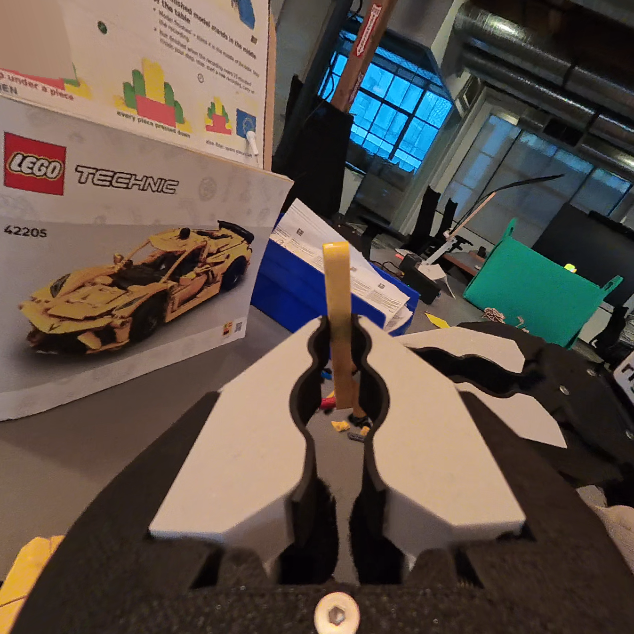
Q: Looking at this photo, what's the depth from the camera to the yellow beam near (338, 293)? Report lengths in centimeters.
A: about 12.9 centimeters
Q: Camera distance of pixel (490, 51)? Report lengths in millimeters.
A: about 5034 millimeters
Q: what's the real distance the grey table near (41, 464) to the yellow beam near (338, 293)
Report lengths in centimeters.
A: about 23.7 centimeters
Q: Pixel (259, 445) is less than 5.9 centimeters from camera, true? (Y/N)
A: N
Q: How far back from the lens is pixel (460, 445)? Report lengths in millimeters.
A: about 76 millimeters
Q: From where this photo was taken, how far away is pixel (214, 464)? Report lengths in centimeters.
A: about 7.5 centimeters
